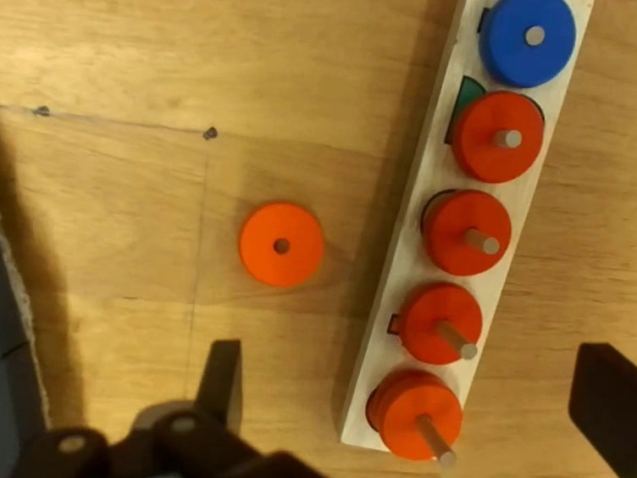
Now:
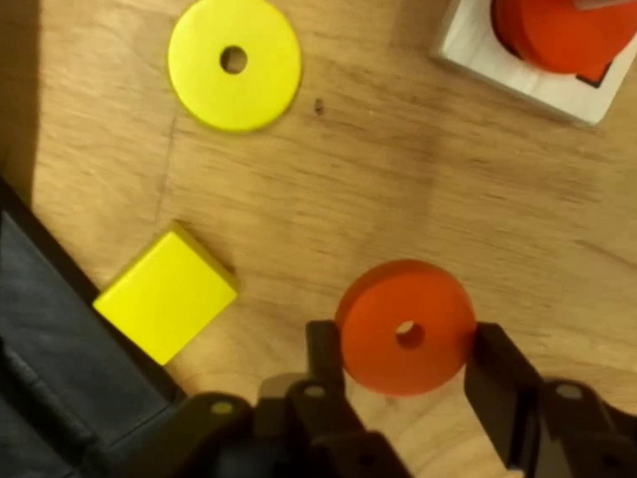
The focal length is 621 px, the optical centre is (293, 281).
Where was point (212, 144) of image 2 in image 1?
out of view
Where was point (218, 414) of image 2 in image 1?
on the gripper
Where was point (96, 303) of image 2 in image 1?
out of view
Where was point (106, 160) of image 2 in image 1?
out of view
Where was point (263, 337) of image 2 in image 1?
out of view
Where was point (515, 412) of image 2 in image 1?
on the gripper
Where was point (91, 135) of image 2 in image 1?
out of view
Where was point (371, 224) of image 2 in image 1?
out of view
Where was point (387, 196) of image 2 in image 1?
out of view
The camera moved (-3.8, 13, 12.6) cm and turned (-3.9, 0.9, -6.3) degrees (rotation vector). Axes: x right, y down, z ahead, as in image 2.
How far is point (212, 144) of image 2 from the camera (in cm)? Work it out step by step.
Same point in image 1: out of view, so can't triangulate
Depth: about 18.4 cm
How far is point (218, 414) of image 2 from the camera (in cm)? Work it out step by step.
Same point in image 1: it moves with the camera, so can't triangulate
Depth: about 11.6 cm
